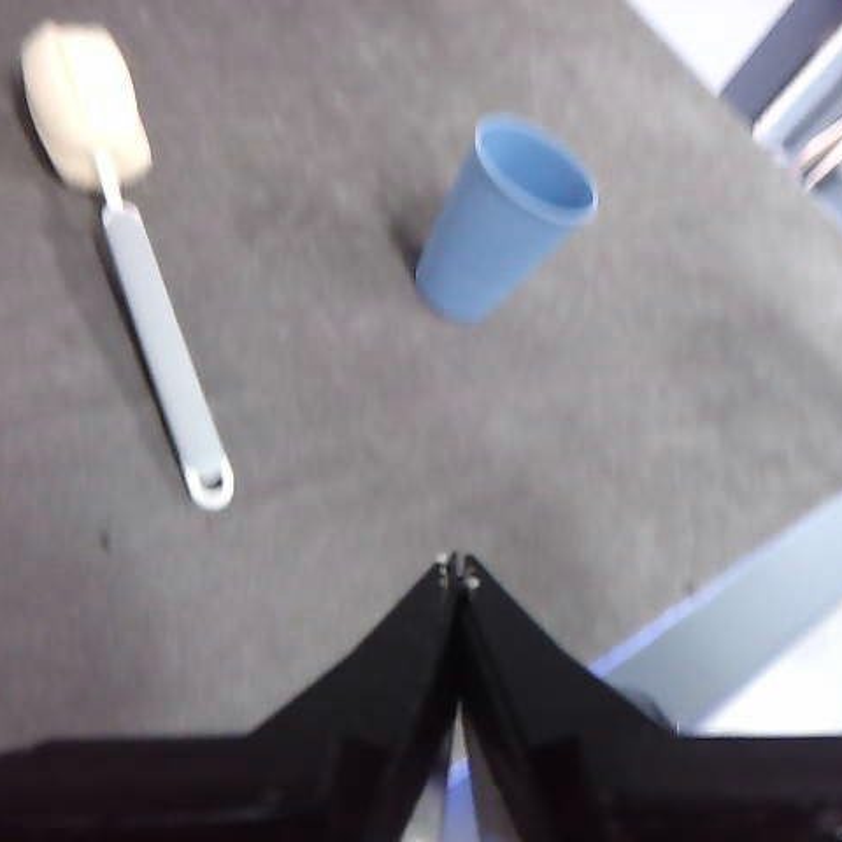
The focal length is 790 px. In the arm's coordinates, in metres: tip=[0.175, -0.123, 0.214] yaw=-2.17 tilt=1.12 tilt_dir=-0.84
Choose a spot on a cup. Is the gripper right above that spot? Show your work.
Cup: pixel (504, 220)
Where the gripper would land: below the image
Error right in the image ≈ 0.088 m
Error up in the image ≈ 0.309 m
Image right, in the arm's axes = (cos(yaw), sin(yaw)) = (cos(-2.17), sin(-2.17)) = (-0.564, -0.826)
Image up, in the arm's axes = (-sin(yaw), cos(yaw)) = (0.826, -0.564)
Move = error right · image right + error up · image up = 0.088 · (-0.564, -0.826) + 0.309 · (0.826, -0.564) = (0.206, -0.247) m
New position = tip + move = (0.175, -0.123) + (0.206, -0.247) = (0.381, -0.370) m
Length of the move = √(0.206² + (-0.247)²) = 0.322 m
Lined up (within 0.02 m)? 0.322 ≥ 0.02, so no
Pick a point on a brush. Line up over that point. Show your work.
Brush: pixel (127, 244)
Where the gripper would land: below the image
Error right in the image ≈ -0.092 m
Error up in the image ≈ 0.257 m
Image right, in the arm's axes = (cos(yaw), sin(yaw)) = (cos(-2.17), sin(-2.17)) = (-0.564, -0.826)
Image up, in the arm's axes = (-sin(yaw), cos(yaw)) = (0.826, -0.564)
Move = error right · image right + error up · image up = -0.092 · (-0.564, -0.826) + 0.257 · (0.826, -0.564) = (0.264, -0.069) m
New position = tip + move = (0.175, -0.123) + (0.264, -0.069) = (0.439, -0.192) m
Length of the move = √(0.264² + (-0.069)²) = 0.273 m
Already lined up (within 0.02 m)? 0.273 ≥ 0.02, so no
